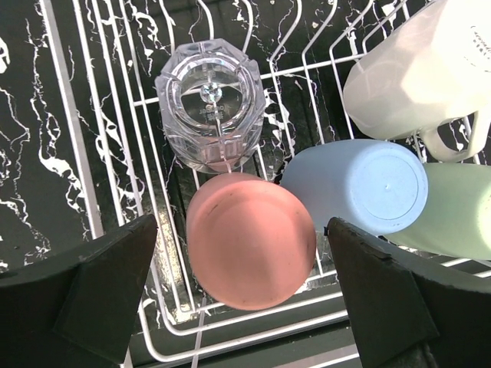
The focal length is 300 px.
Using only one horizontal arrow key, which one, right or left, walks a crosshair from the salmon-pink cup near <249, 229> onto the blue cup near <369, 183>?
right

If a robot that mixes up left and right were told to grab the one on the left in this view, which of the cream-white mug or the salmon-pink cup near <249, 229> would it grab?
the cream-white mug

